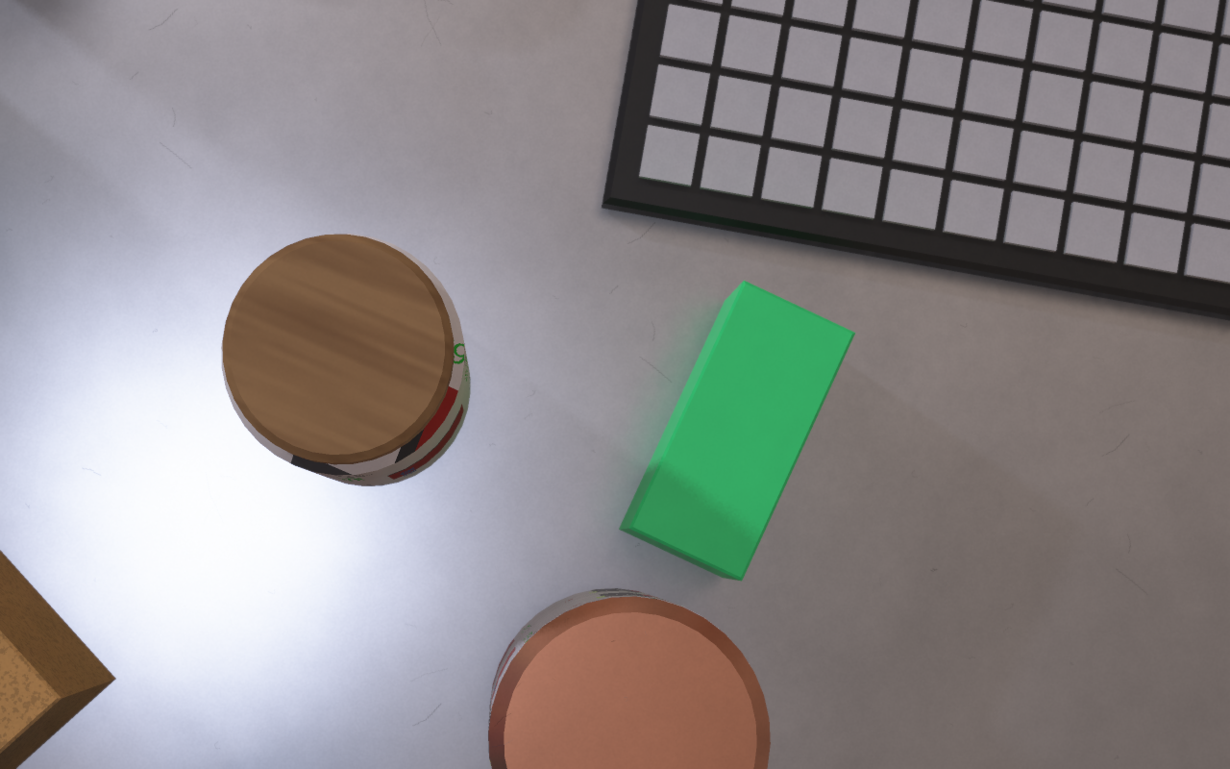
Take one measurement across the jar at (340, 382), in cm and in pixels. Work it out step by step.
Physical size ~ 6.2 cm
Edge pixels: (311, 471), (387, 242)
Size in pixels = sqrt((387 - 311)**2 + (471 - 242)**2) = 241 px
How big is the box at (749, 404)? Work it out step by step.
Physical size ~ 7.9 cm
Edge pixels: (679, 556), (796, 304)
Size in pixels = sqrt((796 - 679)**2 + (556 - 304)**2) = 278 px
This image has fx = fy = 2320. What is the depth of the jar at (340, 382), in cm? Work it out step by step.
Depth = focal length * physical size / size in pixels = 2320 * 6.2 / 241 = 59.7 cm
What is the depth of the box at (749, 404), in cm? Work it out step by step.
Depth = focal length * physical size / size in pixels = 2320 * 7.9 / 278 = 65.9 cm
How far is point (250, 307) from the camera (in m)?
0.568
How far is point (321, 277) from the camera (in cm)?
57.0
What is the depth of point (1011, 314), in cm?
72.8
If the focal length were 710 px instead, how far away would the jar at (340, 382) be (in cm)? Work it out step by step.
Depth = focal length * physical size / size in pixels = 710 * 6.2 / 241 = 18.3 cm
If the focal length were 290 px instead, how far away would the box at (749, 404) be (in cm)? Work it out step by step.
Depth = focal length * physical size / size in pixels = 290 * 7.9 / 278 = 8.2 cm
